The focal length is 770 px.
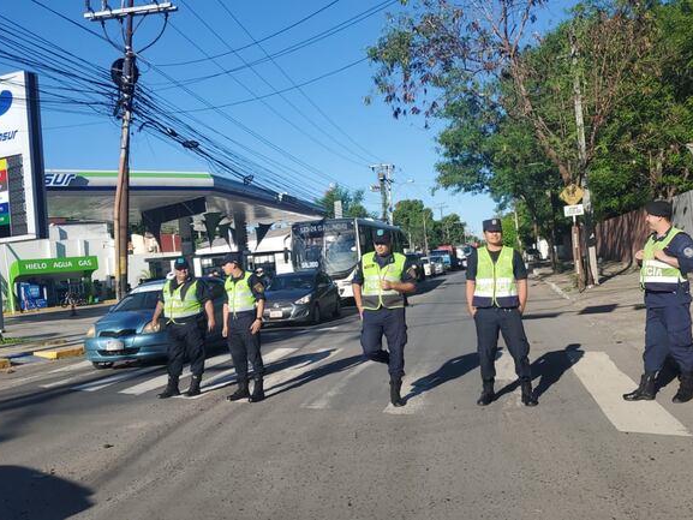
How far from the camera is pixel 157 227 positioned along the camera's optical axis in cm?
4188

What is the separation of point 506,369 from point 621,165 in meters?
28.9

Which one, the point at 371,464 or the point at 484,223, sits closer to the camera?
the point at 371,464

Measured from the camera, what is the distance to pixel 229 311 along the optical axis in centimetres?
876

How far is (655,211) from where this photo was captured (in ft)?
23.2

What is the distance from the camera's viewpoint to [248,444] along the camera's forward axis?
6.56 m

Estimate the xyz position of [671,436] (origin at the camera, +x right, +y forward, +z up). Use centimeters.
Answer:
(260, 604, -141)

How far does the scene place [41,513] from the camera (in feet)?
16.5

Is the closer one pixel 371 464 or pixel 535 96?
pixel 371 464

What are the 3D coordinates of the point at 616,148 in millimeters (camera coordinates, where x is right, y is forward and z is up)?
(10522, 29518, 4349)

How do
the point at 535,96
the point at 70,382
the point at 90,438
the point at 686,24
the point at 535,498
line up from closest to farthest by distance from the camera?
the point at 535,498 < the point at 90,438 < the point at 70,382 < the point at 535,96 < the point at 686,24

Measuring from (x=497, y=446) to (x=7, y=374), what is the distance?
1063cm

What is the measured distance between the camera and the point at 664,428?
20.7ft

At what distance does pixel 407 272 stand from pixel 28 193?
1385cm

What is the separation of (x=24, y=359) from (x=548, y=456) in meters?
12.9

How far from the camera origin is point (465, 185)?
37.0 meters

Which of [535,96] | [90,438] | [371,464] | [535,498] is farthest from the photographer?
[535,96]

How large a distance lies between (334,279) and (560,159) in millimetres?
8580

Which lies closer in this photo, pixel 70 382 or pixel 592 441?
pixel 592 441

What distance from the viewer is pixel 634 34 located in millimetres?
21025

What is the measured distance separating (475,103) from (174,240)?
47587mm

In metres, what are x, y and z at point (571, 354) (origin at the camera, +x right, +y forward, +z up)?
(3.14, 10.63, -1.33)

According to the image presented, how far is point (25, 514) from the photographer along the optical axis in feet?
16.5
